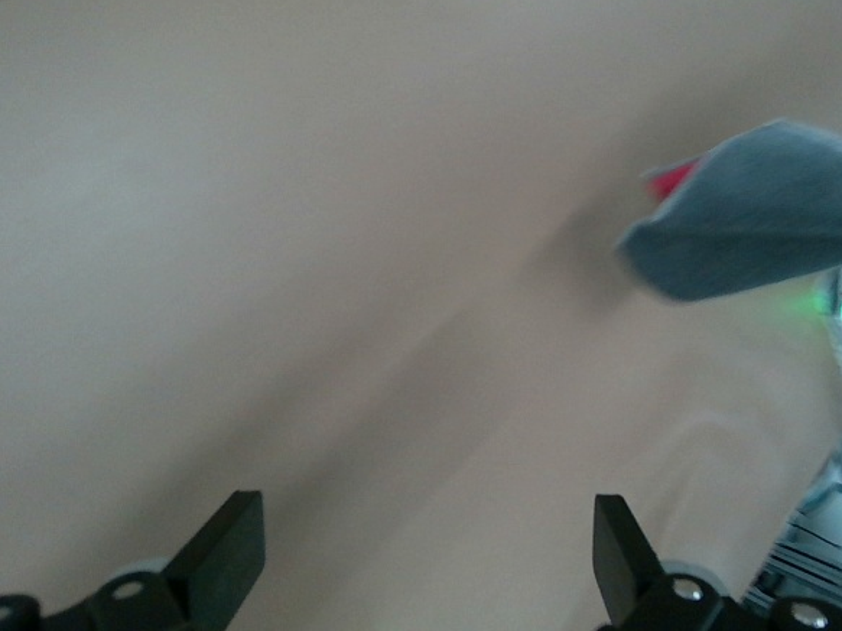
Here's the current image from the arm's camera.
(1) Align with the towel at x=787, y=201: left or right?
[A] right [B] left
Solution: [A] right
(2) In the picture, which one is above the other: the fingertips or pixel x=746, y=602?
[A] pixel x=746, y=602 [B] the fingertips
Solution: [B] the fingertips
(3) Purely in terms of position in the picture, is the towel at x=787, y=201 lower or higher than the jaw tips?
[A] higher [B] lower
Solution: [A] higher
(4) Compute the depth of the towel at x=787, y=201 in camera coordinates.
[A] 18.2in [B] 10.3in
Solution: [A] 18.2in
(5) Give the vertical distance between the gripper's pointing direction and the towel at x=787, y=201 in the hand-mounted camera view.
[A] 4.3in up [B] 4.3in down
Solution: [A] 4.3in up
